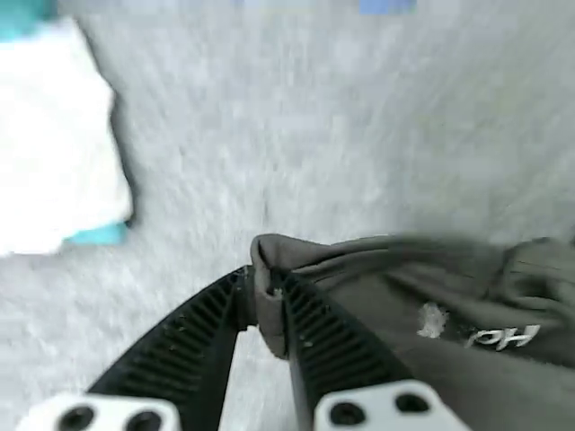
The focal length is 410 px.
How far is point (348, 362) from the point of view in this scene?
87 millimetres

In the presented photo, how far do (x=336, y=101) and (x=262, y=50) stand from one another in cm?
4.9

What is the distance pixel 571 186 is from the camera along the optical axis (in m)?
0.24

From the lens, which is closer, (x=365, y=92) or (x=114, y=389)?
(x=114, y=389)

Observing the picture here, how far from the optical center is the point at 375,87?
22.6 centimetres

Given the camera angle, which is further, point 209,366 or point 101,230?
point 101,230

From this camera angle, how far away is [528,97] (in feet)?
0.75

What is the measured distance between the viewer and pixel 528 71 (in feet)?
0.74

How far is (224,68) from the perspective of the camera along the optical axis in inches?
8.84

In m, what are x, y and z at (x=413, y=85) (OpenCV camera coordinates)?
(0.075, -0.069, 0.226)

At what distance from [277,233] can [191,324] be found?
0.500 feet

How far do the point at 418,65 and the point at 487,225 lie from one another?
10.5 centimetres

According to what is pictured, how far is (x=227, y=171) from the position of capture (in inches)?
9.48

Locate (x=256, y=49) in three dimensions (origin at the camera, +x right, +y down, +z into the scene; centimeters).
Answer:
(-1.1, -8.7, 22.1)

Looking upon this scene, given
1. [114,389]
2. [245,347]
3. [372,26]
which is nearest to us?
[114,389]

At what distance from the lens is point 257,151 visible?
0.778ft

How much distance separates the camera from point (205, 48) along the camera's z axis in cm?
22.2

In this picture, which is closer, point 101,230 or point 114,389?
point 114,389

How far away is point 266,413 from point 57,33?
0.872 ft

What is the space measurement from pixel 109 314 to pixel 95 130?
4.65 inches

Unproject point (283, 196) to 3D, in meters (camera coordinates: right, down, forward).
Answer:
(0.004, -0.008, 0.244)

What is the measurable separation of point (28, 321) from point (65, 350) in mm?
30

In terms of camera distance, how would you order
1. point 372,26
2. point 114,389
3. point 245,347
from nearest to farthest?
point 114,389 < point 372,26 < point 245,347
